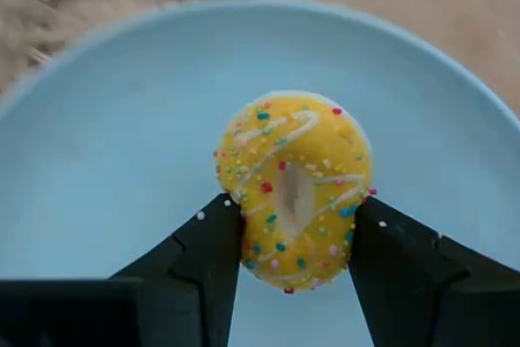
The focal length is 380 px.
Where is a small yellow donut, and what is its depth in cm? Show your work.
Pixel: (293, 152)
Edges: (273, 92), (328, 280)
Apparent size = √((328 − 273)² + (280 − 92)²) = 196 px
Physical size ≈ 4.6 cm
Distance from the camera = focal length × physical size ÷ apparent size = 380 × 4.6 ÷ 196 = 8.9 cm
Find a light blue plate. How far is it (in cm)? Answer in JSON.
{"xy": [79, 175], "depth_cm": 11.2}
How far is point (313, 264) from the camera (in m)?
0.087
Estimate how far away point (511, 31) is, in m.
0.119
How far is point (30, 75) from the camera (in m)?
0.120
